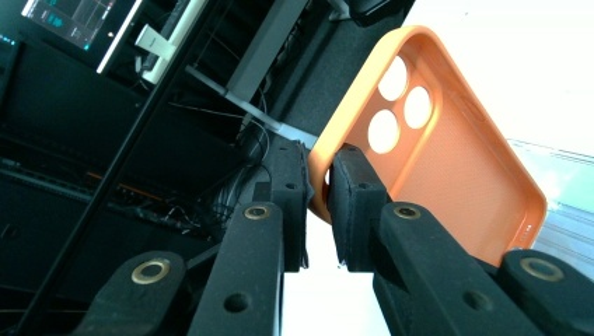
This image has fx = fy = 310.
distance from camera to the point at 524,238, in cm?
about 17.5cm
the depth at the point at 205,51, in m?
about 1.472m
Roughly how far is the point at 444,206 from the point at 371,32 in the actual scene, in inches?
about 59.7in
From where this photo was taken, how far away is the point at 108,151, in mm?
about 1429mm
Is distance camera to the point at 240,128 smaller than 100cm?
no
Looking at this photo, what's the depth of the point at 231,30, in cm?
about 159.7cm
